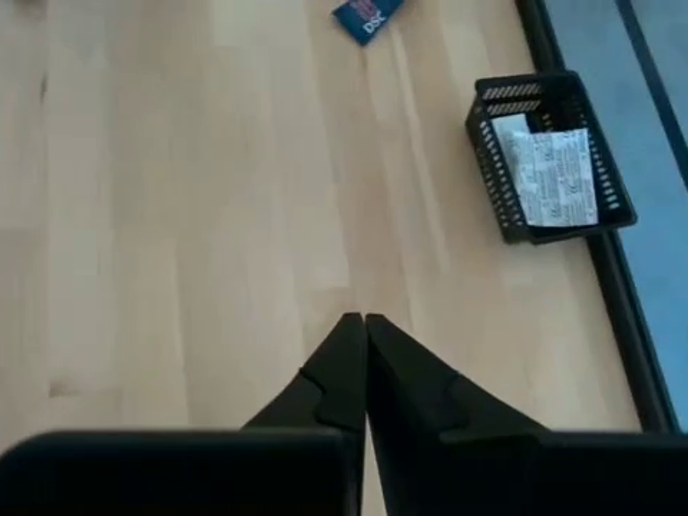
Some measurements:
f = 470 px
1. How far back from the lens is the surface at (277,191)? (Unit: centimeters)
Approximately 40.0 centimeters
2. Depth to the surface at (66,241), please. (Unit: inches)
Approximately 13.7 inches
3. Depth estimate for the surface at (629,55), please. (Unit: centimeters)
Approximately 177.8 centimeters
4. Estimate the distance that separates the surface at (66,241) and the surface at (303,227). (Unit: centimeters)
Approximately 18.6 centimeters
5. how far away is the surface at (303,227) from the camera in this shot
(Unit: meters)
Approximately 0.397 meters
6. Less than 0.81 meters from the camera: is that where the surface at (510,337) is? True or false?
True
